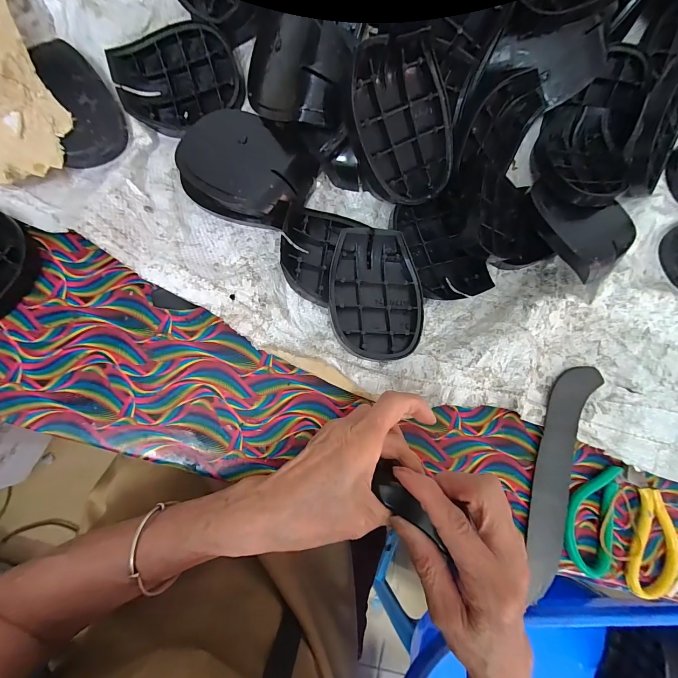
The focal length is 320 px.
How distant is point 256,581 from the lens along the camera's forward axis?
1.053ft

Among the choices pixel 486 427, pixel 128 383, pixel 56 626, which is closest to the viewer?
pixel 56 626

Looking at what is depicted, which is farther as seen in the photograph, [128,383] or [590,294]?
[590,294]

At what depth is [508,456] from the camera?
32.7 cm

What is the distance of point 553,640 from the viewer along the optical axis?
1.743 feet

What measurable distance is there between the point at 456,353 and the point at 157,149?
1.238 ft

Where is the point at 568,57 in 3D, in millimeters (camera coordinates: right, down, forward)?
(230, -282, 320)

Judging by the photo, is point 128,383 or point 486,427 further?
point 486,427

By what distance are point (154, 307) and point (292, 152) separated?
201mm

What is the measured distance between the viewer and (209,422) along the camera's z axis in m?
0.294

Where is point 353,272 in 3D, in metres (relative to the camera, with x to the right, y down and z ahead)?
(0.014, -0.066, 0.319)

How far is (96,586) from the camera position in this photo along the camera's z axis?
21.6cm

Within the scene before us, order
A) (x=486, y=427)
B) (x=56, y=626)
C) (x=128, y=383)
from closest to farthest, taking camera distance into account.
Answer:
(x=56, y=626), (x=128, y=383), (x=486, y=427)

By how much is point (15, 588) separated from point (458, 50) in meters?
0.523

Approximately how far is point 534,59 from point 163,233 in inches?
16.04

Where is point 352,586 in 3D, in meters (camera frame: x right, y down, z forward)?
(0.018, 0.327, 0.422)

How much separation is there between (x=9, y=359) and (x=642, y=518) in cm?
62.5

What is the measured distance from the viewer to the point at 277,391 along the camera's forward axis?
0.307 m

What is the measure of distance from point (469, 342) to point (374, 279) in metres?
0.114

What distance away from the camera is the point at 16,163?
29.4cm

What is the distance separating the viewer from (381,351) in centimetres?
30.4

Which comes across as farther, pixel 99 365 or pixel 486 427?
pixel 486 427

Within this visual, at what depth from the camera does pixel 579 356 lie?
35.5 centimetres
